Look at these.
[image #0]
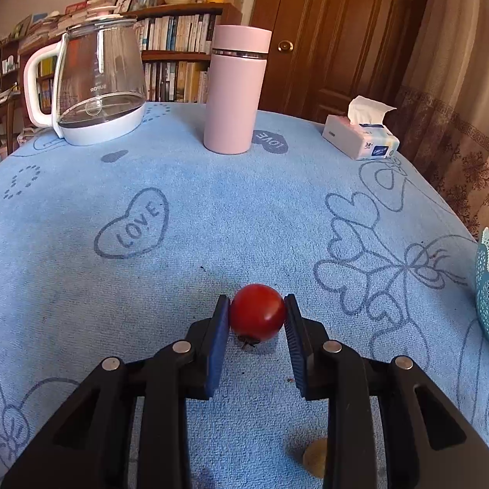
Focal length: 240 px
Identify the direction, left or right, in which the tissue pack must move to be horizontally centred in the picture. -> Left.
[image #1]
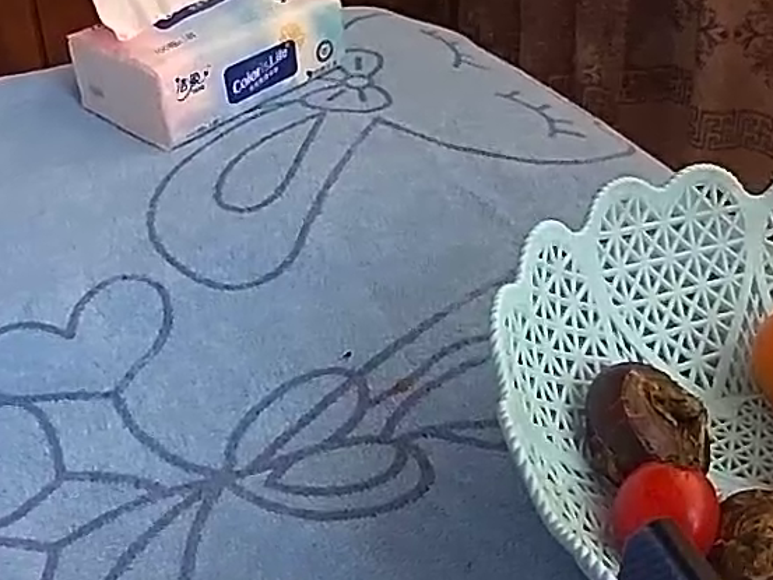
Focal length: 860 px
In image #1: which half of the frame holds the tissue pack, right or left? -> Left.
